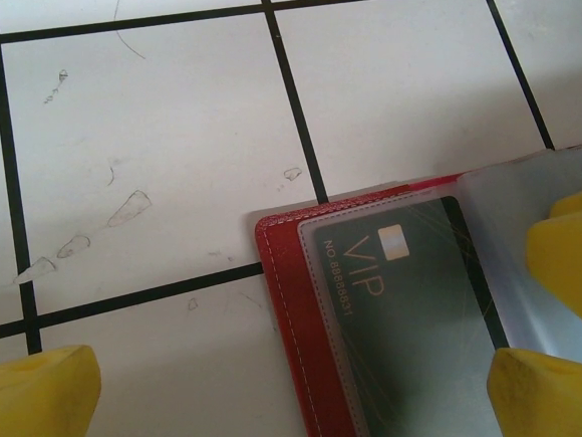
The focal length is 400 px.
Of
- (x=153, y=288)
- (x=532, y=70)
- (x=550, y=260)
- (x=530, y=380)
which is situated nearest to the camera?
(x=530, y=380)

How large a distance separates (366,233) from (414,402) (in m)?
0.06

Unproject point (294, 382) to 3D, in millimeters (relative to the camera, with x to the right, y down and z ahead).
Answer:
(1, 52, 125)

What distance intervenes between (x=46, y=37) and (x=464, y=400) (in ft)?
0.62

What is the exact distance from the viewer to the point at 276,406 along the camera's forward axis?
0.12 m

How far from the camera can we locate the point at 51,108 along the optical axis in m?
0.14

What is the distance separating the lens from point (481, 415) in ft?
0.42

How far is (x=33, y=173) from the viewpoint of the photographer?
0.426ft

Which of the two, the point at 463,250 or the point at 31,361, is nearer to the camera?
the point at 31,361

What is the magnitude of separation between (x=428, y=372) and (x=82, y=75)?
0.16 meters

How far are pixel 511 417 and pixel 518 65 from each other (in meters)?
0.15

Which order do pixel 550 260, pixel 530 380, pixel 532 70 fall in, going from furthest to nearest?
pixel 532 70 > pixel 550 260 > pixel 530 380

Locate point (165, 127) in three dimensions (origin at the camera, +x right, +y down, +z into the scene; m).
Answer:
(-0.045, -0.032, 0.140)

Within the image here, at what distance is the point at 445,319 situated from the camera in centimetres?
13.1

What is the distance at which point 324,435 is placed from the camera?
4.70 inches

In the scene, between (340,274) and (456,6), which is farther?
(456,6)

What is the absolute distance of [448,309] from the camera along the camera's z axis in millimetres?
132

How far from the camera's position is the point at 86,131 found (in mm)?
136

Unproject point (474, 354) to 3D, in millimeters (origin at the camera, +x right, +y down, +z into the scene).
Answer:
(61, 45, 130)

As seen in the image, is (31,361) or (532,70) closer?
(31,361)

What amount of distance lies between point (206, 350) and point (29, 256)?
0.207ft

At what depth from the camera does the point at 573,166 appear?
157 millimetres
